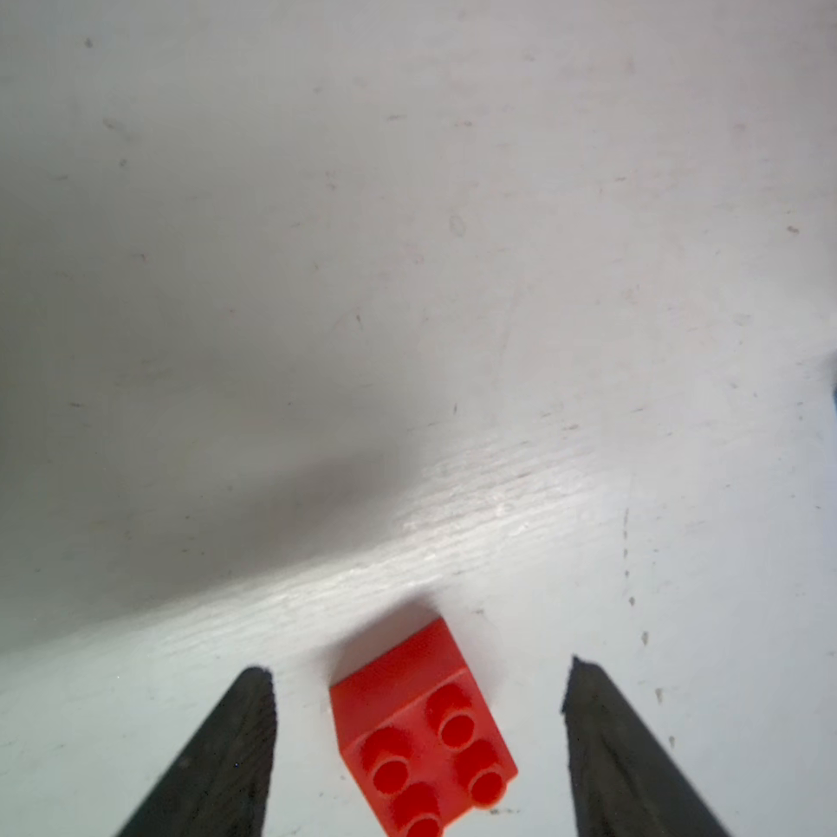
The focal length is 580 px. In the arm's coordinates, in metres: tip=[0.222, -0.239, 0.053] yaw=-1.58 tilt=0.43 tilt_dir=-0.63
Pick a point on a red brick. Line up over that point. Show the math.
Red brick: at (424, 740)
Spot straight below the gripper: (379, 571)
Offset right in the picture: about 0.006 m
Offset up in the picture: about -0.030 m
Picture right, in the arm's axes = (cos(yaw), sin(yaw)) = (cos(-1.58), sin(-1.58)) = (-0.009, -1.000)
Picture up, in the arm's axes = (-sin(yaw), cos(yaw)) = (1.000, -0.009)
Move = offset right * picture right + offset up * picture up = 0.006 * (-0.009, -1.000) + (-0.030) * (1.000, -0.009) = (-0.030, -0.006) m
Target = tip + move = (0.222, -0.239) + (-0.030, -0.006) = (0.192, -0.245) m
Distance to move = sqrt((-0.030)^2 + (-0.006)^2) = 0.031 m
Lined up already (within 0.02 m)? 0.031 >= 0.02, so no
